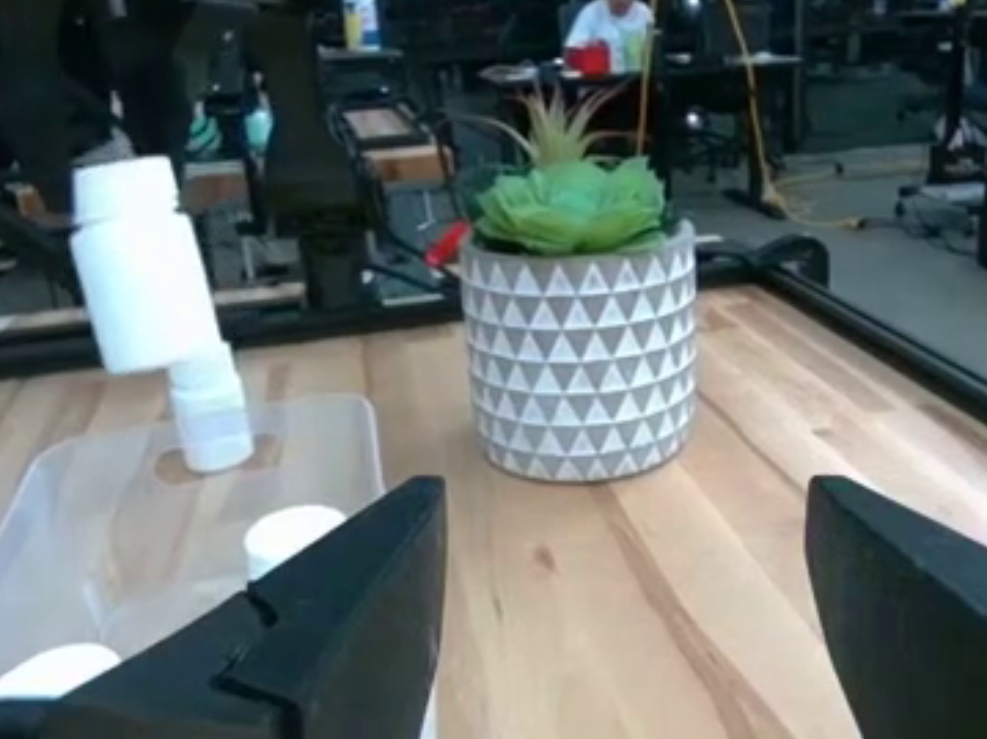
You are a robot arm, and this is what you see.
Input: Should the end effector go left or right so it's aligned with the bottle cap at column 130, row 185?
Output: left
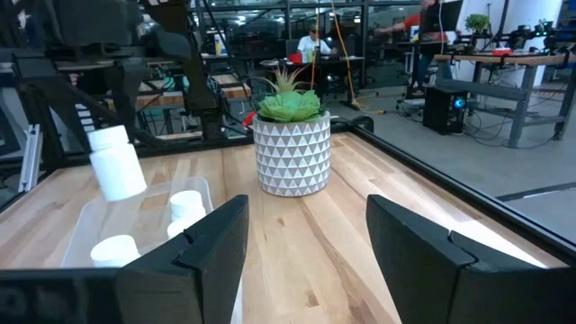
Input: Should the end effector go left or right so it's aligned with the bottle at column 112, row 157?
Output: left
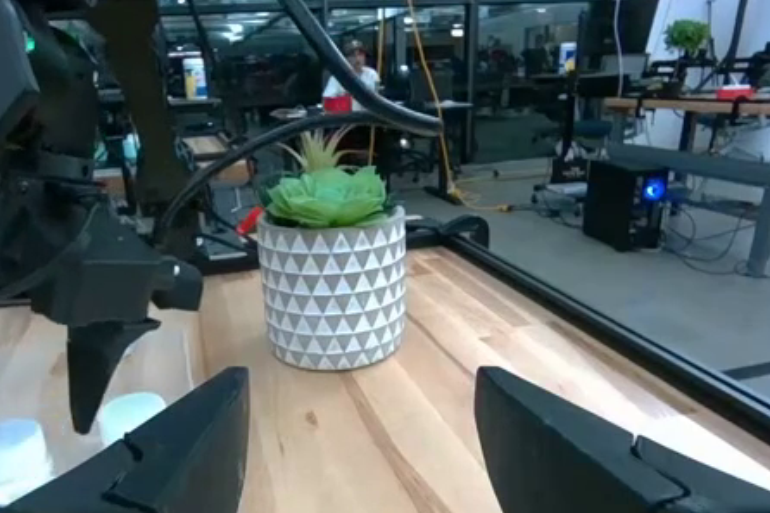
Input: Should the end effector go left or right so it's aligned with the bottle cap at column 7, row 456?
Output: left
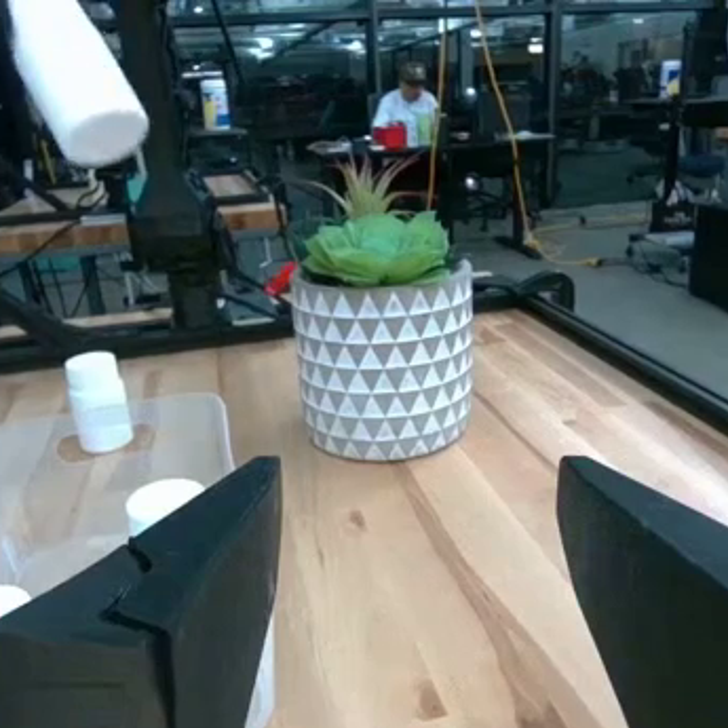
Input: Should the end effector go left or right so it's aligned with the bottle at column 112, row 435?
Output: left
